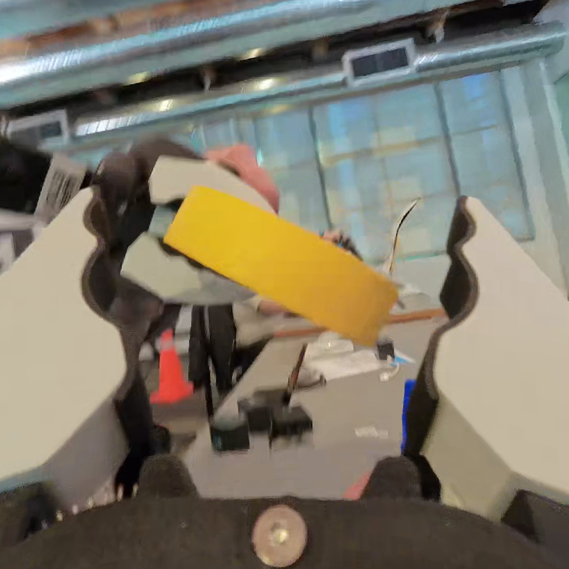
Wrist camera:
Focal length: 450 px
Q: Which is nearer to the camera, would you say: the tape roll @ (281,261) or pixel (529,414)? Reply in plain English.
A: Pixel (529,414).
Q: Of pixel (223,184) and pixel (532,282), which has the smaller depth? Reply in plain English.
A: Going with pixel (532,282).
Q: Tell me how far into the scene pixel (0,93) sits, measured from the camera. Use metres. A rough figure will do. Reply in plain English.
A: I'd say 3.38 m.
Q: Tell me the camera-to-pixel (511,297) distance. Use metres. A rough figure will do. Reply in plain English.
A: Depth: 0.09 m.
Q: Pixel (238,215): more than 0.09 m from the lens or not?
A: yes
